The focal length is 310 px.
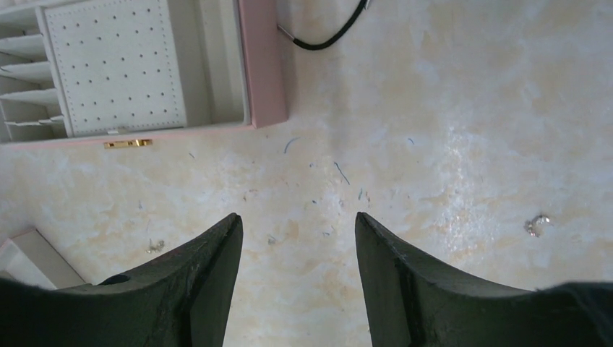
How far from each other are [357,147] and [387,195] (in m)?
0.051

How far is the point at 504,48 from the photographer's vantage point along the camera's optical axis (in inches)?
9.28

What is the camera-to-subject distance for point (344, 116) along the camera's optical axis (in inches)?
10.78

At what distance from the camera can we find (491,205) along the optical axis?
26.4 cm

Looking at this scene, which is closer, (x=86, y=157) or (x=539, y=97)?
(x=539, y=97)

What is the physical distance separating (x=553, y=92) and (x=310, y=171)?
0.664 ft

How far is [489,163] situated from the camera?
257mm

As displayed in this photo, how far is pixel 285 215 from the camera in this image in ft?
1.011

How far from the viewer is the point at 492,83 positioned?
0.243 metres

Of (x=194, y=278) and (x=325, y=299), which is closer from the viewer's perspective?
(x=194, y=278)

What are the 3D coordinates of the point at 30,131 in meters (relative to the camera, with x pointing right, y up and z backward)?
(-0.240, 0.038, -0.269)

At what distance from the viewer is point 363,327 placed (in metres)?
0.318

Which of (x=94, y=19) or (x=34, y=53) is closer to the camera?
(x=94, y=19)

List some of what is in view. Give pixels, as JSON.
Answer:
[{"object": "black cable", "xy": [316, 47]}]

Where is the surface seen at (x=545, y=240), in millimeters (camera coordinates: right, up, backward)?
(202, -55, -261)

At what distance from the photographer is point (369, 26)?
0.252 meters

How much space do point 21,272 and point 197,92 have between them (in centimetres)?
38.6

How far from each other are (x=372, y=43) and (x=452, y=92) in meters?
0.075
